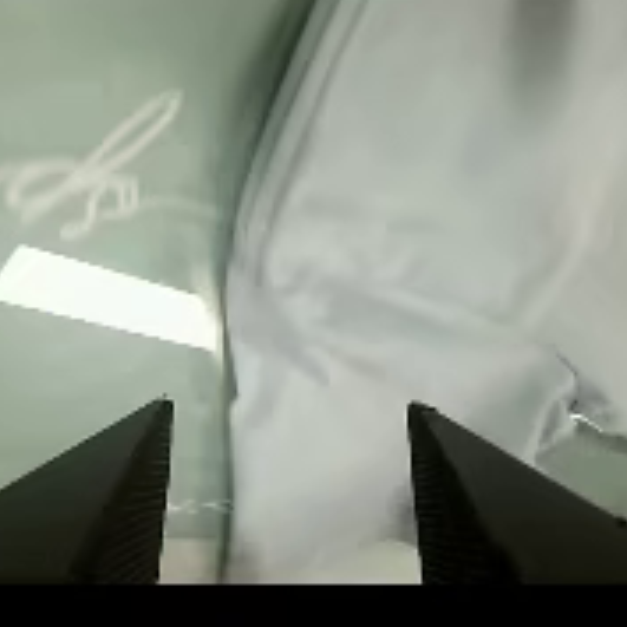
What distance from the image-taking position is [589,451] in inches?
18.09

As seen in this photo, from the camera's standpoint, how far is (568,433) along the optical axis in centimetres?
43.0

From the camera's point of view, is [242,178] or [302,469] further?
[302,469]

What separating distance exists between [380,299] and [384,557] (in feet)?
0.640

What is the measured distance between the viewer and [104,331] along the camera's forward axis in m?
0.237

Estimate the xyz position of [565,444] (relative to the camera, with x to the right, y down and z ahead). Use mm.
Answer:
(128, 67, 437)

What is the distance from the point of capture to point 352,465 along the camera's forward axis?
354 millimetres

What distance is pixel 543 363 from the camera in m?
0.367

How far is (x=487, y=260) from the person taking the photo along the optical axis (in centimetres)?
29.9

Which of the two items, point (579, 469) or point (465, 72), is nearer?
point (465, 72)

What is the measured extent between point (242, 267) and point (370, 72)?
0.065 m

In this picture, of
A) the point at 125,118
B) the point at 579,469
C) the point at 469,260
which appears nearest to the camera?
the point at 125,118

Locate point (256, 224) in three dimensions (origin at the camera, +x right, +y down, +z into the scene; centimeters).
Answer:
(-1.6, -2.5, 23.6)

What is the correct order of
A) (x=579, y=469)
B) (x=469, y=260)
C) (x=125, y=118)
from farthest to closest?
(x=579, y=469)
(x=469, y=260)
(x=125, y=118)

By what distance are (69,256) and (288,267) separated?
0.067m

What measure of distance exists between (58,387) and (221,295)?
0.175 feet

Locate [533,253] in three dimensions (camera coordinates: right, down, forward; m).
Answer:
(0.080, -0.022, 0.310)

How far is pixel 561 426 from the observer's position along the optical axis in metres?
0.419

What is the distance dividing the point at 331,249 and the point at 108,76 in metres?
0.093

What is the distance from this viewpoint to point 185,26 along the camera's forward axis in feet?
0.621

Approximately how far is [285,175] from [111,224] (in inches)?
1.92

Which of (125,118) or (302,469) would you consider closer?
(125,118)

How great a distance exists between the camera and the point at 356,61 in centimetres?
21.8
